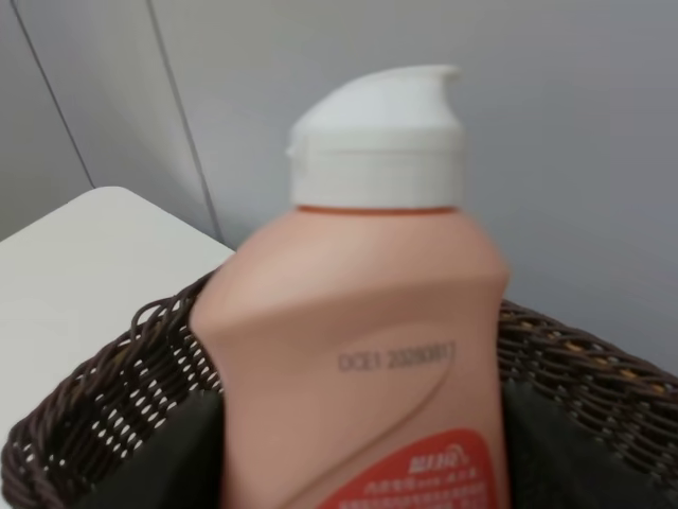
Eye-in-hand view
Of pixel <511, 491> and pixel <71, 102>, the camera is farther from pixel <71, 102>.
Measured in 3D, the distance from pixel <166, 323> to pixel <511, 491> is 306 mm.
Straight-line distance, pixel <21, 282> to pixel <71, 102>: 247 mm.
The nearer to the camera, of pixel <270, 53> and pixel <85, 471>, is pixel <85, 471>.
In terms of distance to the camera, between pixel <21, 282> and pixel <166, 323> the larger belongs to pixel <21, 282>.
Seen from the camera, pixel <51, 378> lies at a depth of 449 mm.
